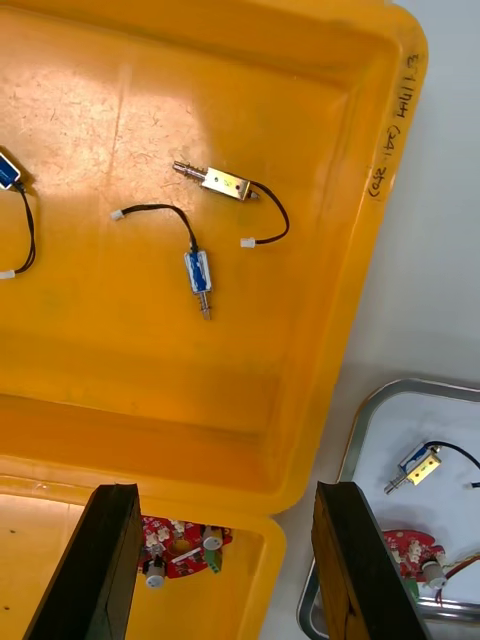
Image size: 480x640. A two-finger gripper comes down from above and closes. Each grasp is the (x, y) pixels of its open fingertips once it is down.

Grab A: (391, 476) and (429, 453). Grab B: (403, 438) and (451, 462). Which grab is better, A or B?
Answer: B

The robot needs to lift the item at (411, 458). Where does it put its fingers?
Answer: [[383, 449], [432, 484]]

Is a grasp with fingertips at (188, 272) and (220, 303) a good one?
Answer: No

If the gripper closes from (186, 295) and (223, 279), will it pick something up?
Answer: Yes

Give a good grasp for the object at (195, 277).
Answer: [[172, 268], [222, 257]]

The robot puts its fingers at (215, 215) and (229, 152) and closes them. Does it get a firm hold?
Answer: Yes

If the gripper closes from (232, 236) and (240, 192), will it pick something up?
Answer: No

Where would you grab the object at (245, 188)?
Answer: [[231, 210], [240, 165]]

